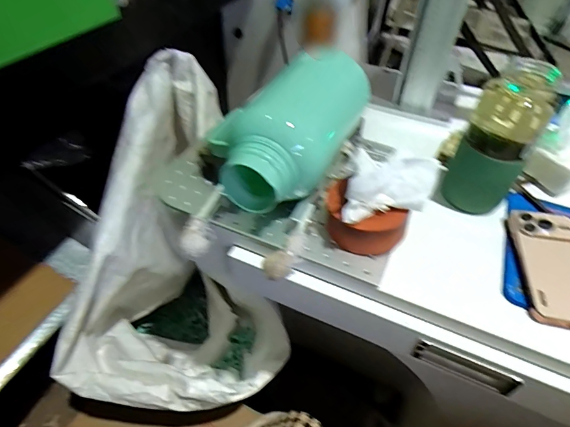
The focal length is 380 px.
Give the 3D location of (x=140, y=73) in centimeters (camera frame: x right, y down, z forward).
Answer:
(-31.9, -30.9, 83.1)

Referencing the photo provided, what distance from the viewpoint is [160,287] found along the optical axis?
903 mm

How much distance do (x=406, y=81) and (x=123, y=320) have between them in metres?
0.810

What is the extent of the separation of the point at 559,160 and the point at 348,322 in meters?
0.387

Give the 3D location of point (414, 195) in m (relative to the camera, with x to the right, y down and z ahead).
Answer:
(0.145, -0.021, 0.421)

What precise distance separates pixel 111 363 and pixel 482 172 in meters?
0.725

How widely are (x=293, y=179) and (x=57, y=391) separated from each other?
0.783m

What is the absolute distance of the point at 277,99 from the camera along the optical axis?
0.454 metres

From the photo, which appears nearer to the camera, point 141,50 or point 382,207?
point 382,207

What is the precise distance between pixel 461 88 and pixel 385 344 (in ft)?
1.657

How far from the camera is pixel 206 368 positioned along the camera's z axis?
0.715 meters

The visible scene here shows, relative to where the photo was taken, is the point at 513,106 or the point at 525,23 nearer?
the point at 513,106

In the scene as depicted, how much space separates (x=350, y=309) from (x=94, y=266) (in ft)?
1.604

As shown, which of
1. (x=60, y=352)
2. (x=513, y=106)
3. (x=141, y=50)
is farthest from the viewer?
(x=141, y=50)

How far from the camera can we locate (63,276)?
0.894 m

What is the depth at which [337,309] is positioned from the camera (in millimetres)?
465

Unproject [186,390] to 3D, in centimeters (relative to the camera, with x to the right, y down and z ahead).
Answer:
(-17.1, 30.8, 65.3)

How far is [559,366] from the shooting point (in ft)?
1.241

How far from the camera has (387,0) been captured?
202.7 cm

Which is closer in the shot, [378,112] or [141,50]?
[378,112]

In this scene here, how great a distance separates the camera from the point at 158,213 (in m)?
0.906

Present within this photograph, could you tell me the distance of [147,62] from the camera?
2.712ft

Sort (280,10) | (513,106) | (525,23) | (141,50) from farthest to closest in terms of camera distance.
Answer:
(525,23) > (280,10) > (141,50) > (513,106)
